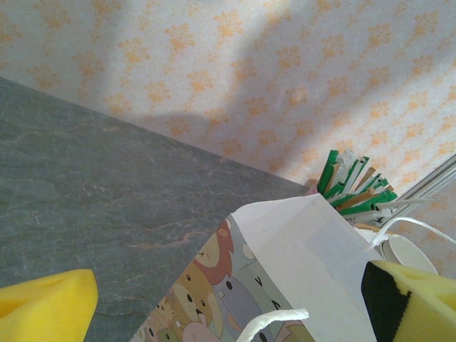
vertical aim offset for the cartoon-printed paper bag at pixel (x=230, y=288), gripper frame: 7.6 cm down.
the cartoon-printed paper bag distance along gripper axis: 6.2 cm.
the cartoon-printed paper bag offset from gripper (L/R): 0.2 cm right.
